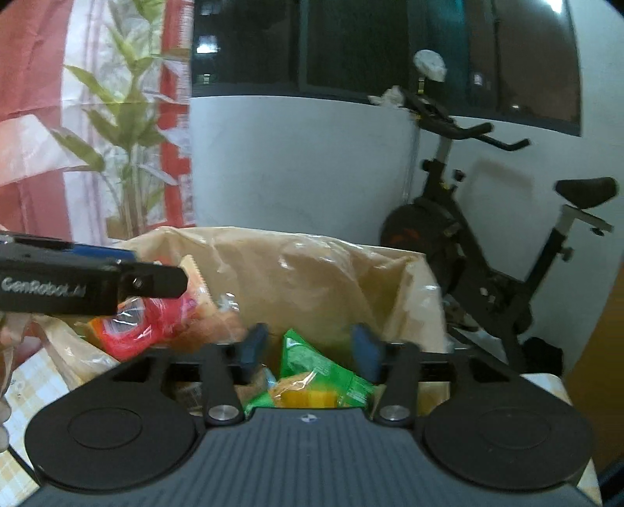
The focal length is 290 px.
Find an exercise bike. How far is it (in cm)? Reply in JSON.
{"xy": [466, 235], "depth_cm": 102.1}
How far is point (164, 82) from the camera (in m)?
0.574
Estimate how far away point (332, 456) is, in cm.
4.4
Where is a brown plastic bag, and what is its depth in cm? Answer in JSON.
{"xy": [312, 273], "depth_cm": 28.2}
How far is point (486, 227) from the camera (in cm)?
116.2
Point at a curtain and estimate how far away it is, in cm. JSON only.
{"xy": [97, 117], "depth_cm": 44.1}
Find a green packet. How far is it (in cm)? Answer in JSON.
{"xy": [315, 364], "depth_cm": 24.2}
